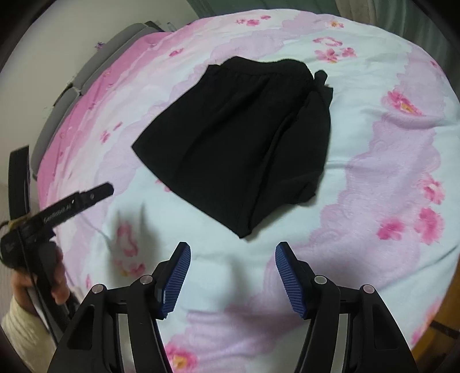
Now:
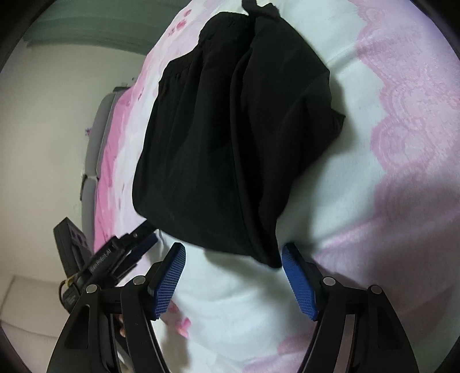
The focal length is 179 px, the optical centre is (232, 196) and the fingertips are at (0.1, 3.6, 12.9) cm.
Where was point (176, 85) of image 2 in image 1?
[232, 83]
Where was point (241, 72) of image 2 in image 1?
[284, 128]
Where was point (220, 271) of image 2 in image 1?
[197, 227]
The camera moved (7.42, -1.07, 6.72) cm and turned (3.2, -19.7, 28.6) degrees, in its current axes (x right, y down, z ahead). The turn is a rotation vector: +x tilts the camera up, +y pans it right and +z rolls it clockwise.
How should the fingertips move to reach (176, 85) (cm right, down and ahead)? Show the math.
Match in image 1: (232, 83)
Lens distortion: large, but it has little effect on this depth
With the camera's turn undone = (232, 83) rotated by (-3.2, 19.7, -28.6) degrees = (240, 94)
Shift in x = 240 − 176 = 64 px
Pixels from centre = 240 − 232 = 8 px
Depth = (focal length × move right − pixels from centre × move ahead) / shift = (179 × 7.42 − 8 × 6.72) / 64 = (1328.18 − 53.76) / 64 = 1274.42 / 64 = 19.9 cm
Right of the camera ≈ -7.6 cm
Down from the camera ≈ -15.1 cm
From the fingertips = (right, down, depth) − fingertips = (-7.6, -15.1, 19.9) − (0.1, 3.6, 12.9) = (-7.7, -18.7, 7.0) cm
Between the fingers? no
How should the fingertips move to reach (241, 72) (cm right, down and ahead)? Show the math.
Match in image 1: (284, 128)
Lens distortion: large, but it has little effect on this depth
With the camera's turn undone = (284, 128) rotated by (-3.2, 19.7, -28.6) degrees = (311, 96)
Shift in x = 311 − 241 = 70 px
Pixels from centre = 311 − 232 = 79 px
Depth = (focal length × move right − pixels from centre × move ahead) / shift = (179 × 7.42 − 79 × 6.72) / 70 = (1328.18 − 530.88) / 70 = 797.3 / 70 = 11.4 cm
Right of the camera ≈ 0.7 cm
Down from the camera ≈ -9.7 cm
From the fingertips = (right, down, depth) − fingertips = (0.7, -9.7, 11.4) − (0.1, 3.6, 12.9) = (0.6, -13.3, -1.5) cm
Between the fingers? no
